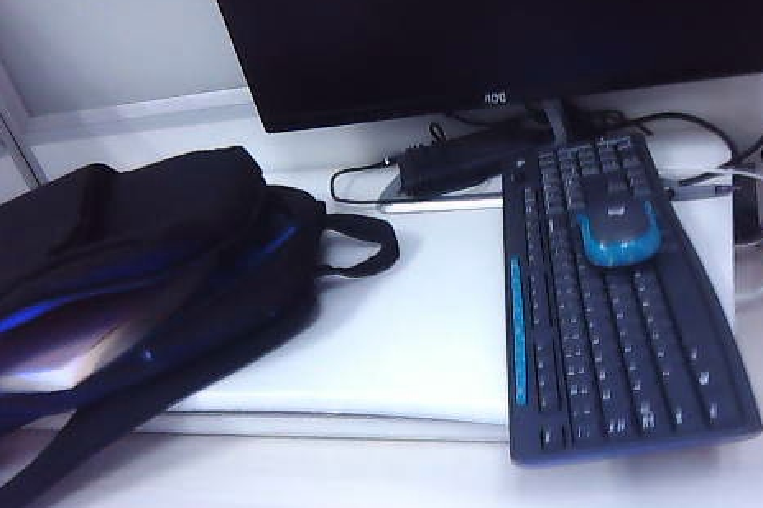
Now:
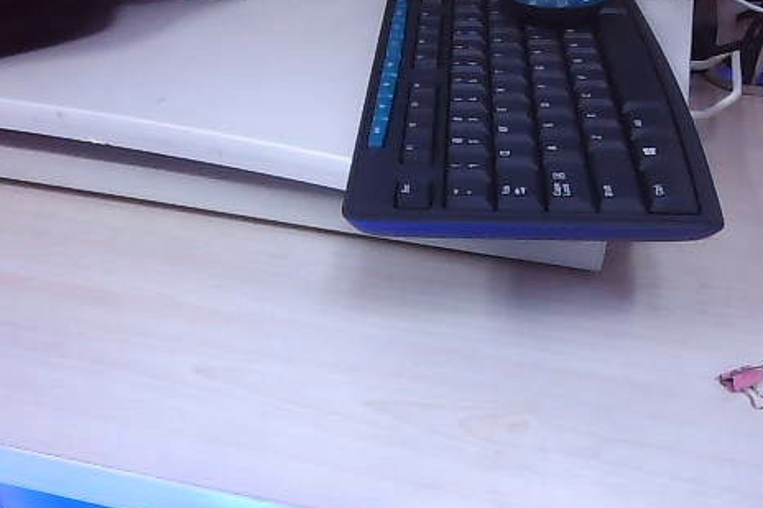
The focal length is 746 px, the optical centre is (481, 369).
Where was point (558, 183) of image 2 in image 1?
[645, 417]
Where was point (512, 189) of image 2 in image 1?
[615, 426]
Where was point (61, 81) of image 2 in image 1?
[306, 372]
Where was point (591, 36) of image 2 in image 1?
[654, 277]
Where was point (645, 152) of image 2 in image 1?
[701, 380]
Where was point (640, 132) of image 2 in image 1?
[696, 363]
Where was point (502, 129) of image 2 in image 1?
[601, 376]
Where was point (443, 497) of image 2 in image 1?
out of view
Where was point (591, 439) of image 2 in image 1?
out of view
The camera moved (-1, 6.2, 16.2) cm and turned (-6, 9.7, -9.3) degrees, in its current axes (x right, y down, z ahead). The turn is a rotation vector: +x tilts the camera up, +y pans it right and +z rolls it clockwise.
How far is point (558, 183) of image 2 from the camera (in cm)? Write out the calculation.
Match in image 1: (645, 417)
Lens distortion: small
Corrected for the turn = (645, 417) rotated by (6, -9.7, 9.3) degrees = (513, 354)
Disparity in y = 354 - 183 = 171 px
Pixels from centre = 354 - 369 = -15 px
Depth = (focal length * move down - pixels from centre * move ahead) / disparity = (746 * 6.2 - (-15) * 16.2) / 171 = (4625.2 - (-243)) / 171 = 4868.2 / 171 = 28.5 cm
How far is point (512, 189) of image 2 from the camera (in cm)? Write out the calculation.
Match in image 1: (615, 426)
Lens distortion: small
Corrected for the turn = (615, 426) rotated by (6, -9.7, 9.3) degrees = (483, 358)
Disparity in y = 358 - 189 = 169 px
Pixels from centre = 358 - 369 = -11 px
Depth = (focal length * move down - pixels from centre * move ahead) / disparity = (746 * 6.2 - (-11) * 16.2) / 169 = (4625.2 - (-178.2)) / 169 = 4803.4 / 169 = 28.4 cm
